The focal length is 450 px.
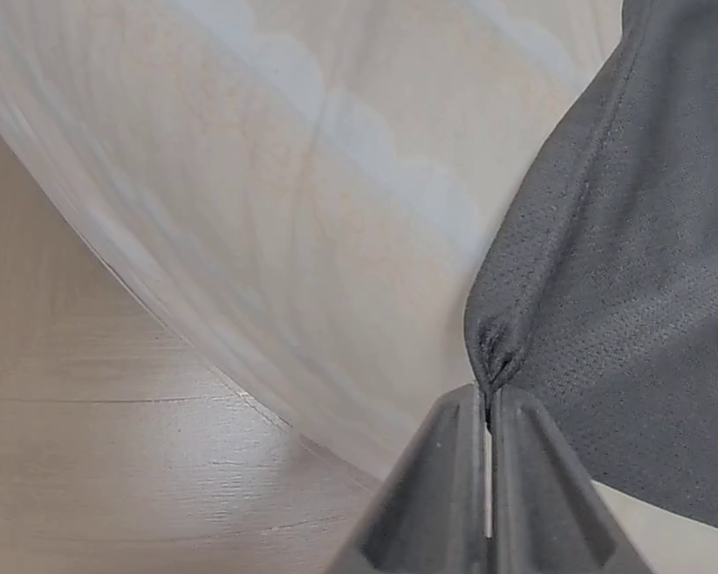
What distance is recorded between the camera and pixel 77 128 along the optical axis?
16.2cm

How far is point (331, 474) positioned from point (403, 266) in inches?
17.68

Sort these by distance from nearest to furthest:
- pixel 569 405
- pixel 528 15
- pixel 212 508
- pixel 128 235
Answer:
pixel 569 405, pixel 528 15, pixel 128 235, pixel 212 508

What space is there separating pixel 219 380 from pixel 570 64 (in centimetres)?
47.3

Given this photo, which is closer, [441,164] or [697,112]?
[441,164]

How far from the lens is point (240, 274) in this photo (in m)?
0.147

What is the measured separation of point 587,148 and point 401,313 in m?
0.077

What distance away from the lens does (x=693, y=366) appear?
12.5 cm

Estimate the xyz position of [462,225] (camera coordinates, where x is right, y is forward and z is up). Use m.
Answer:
(0.027, 0.119, 0.016)

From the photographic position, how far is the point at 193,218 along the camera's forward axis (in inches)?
5.63

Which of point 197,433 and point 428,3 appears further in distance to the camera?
point 197,433

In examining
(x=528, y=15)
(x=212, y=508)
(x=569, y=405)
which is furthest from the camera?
(x=212, y=508)

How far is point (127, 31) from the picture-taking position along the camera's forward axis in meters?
0.124

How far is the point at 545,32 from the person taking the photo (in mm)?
140

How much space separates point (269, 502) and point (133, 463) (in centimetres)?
14.3

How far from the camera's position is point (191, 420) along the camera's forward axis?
0.495 metres

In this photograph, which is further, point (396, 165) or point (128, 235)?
point (128, 235)

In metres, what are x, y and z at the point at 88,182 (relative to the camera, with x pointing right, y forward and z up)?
(-0.126, 0.199, 0.041)

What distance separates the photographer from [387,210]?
0.392 ft

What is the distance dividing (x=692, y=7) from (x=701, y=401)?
0.649 ft

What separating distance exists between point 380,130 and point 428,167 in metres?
0.017

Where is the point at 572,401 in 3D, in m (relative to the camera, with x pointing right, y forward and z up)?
(0.057, 0.119, -0.034)

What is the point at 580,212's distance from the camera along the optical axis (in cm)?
12.3
